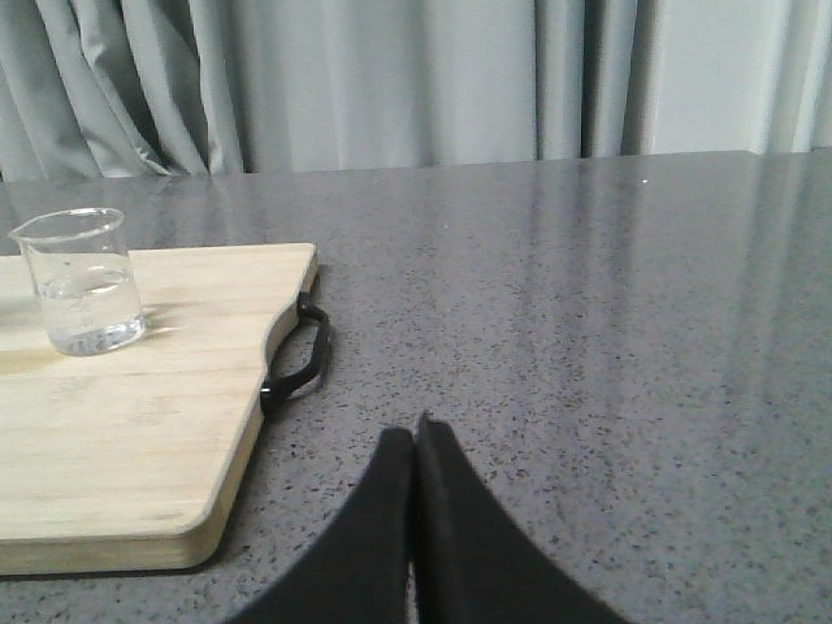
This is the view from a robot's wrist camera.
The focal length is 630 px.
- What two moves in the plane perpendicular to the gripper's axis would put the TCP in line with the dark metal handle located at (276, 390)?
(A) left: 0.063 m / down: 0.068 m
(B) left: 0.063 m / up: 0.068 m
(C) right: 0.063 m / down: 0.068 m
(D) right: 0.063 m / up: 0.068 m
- A
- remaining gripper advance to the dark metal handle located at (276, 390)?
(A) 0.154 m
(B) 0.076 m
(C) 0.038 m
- A
